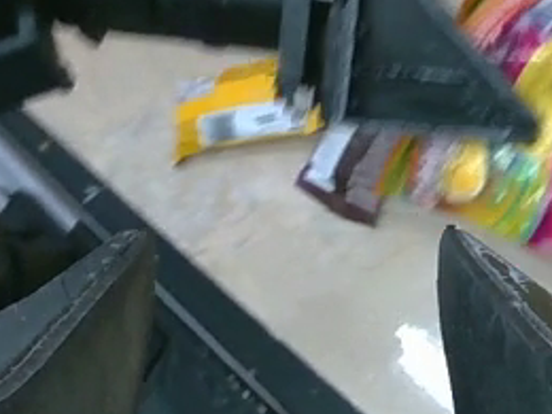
Q: Estimate the distance from the camera to pixel 260,238.
A) 169 mm
B) 248 mm
C) 533 mm
D) 363 mm
A: C
Q: What is the distance between the camera and pixel 200,332?
A) 1002 mm
B) 545 mm
C) 1839 mm
D) 297 mm
A: B
Q: For pixel 533,56 and pixel 353,132, whose distance to the camera is larger?
A) pixel 533,56
B) pixel 353,132
A: B
Q: Depth of pixel 285,3 from the viewer?
A) 156 mm
B) 307 mm
A: B
Q: Please compute the straight-line distance between pixel 200,332 and pixel 533,56.
A) 300 mm
B) 140 mm
A: A
